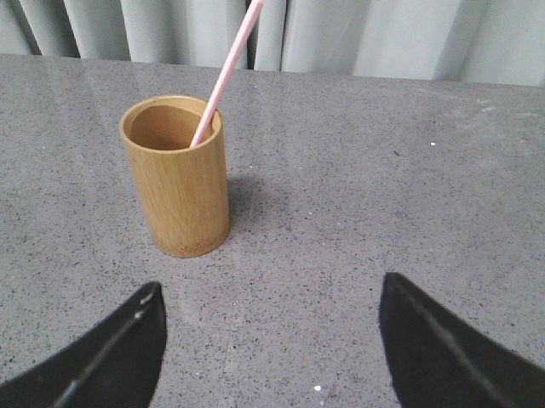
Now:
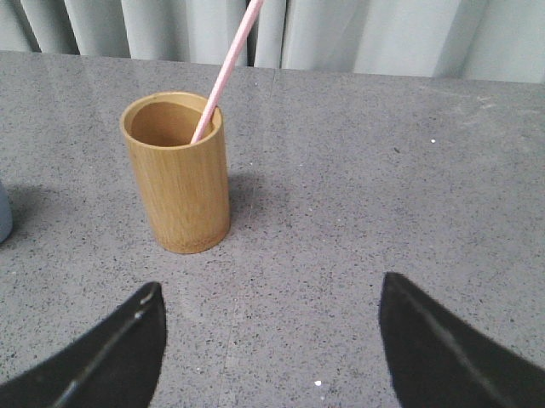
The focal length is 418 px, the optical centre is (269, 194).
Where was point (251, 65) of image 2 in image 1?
[251, 68]
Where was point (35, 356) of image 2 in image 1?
[33, 361]
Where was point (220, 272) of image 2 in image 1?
[220, 276]
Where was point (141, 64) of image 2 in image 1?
[141, 67]
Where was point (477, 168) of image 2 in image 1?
[477, 171]
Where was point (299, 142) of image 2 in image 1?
[299, 145]
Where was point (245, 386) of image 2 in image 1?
[244, 391]
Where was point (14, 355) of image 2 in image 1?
[12, 360]
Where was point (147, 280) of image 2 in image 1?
[147, 282]
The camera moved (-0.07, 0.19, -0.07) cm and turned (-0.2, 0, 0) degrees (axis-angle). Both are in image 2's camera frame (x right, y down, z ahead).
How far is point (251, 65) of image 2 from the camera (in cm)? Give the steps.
Match in image 1: (251, 68)
Lens distortion: small
Corrected for the turn = (251, 68) rotated by (0.2, 0, 0) degrees = (251, 66)
Shift in y = 66 - 65 = 1 px, too small to triangulate
Estimated depth ~ 67.6 cm
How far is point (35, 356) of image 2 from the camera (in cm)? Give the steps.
Match in image 1: (33, 361)
Lens distortion: small
Corrected for the turn = (33, 361) rotated by (0.2, 0, 0) degrees = (33, 359)
Shift in y = 359 - 356 = 3 px, too small to triangulate
Estimated depth ~ 32.6 cm
